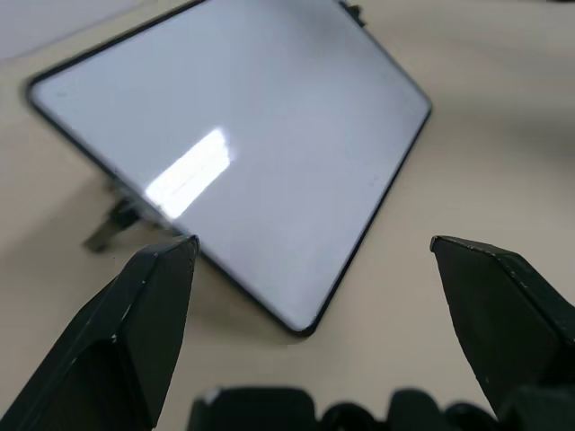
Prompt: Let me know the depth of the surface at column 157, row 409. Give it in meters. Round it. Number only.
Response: 0.07

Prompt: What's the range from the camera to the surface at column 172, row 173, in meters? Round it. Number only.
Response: 0.20

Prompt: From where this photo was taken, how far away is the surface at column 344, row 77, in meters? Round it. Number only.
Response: 0.30

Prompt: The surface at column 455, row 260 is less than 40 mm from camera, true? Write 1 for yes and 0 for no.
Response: 0

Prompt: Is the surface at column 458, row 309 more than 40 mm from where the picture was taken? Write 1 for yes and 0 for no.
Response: 1

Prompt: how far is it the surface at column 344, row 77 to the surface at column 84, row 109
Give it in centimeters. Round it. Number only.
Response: 20

